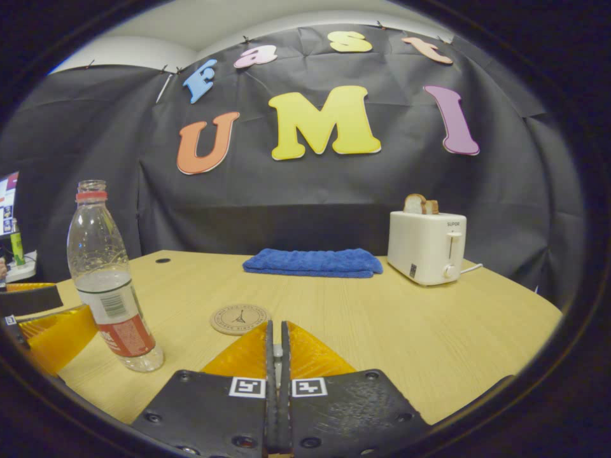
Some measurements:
depth from camera for point (215, 128)
a) 74 cm b) 34 cm
Answer: a
At what distance from the camera does point (266, 228) appear?
a) 16 cm b) 71 cm c) 149 cm d) 34 cm
Answer: b
Camera distance of point (315, 211)?
a) 299 cm b) 140 cm c) 65 cm
Answer: c
Which is further into the scene, point (189, 345) or point (294, 270)?
a) point (294, 270) b) point (189, 345)
Answer: a
